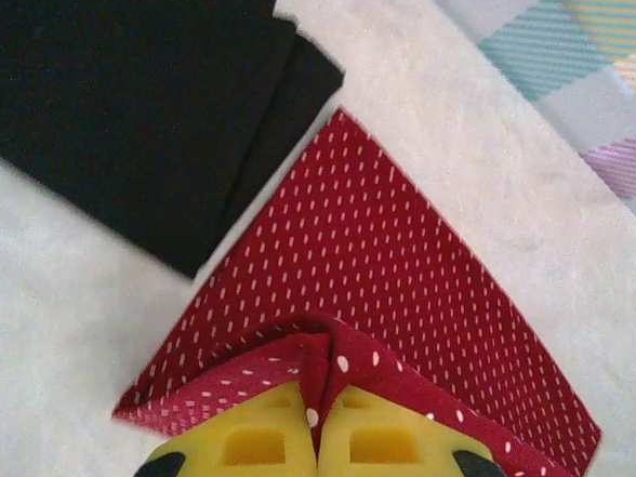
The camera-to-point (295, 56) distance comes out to 0.318 m.
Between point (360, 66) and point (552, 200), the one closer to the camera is point (360, 66).
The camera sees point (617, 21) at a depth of 0.350 m.
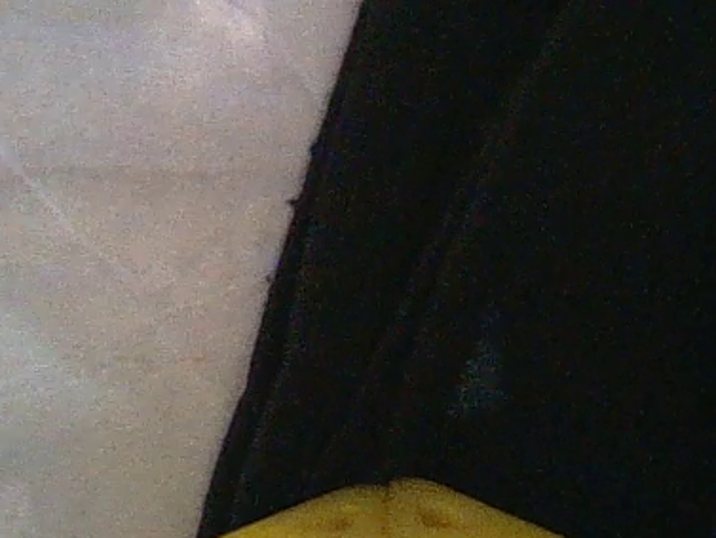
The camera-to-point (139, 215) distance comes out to 0.068 m.
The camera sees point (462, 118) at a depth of 0.070 m.
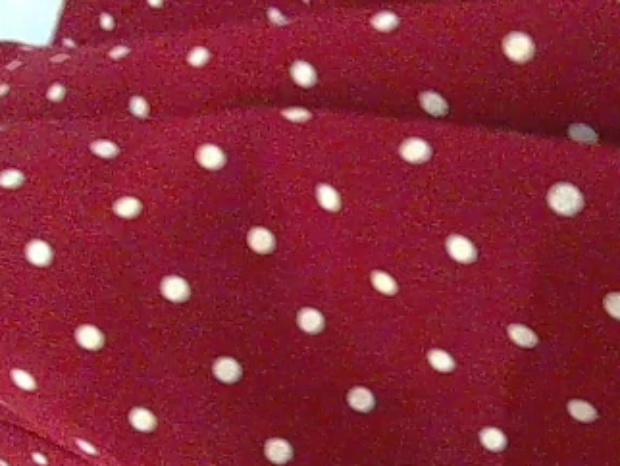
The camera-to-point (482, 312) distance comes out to 0.096 m.
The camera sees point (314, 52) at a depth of 0.112 m.
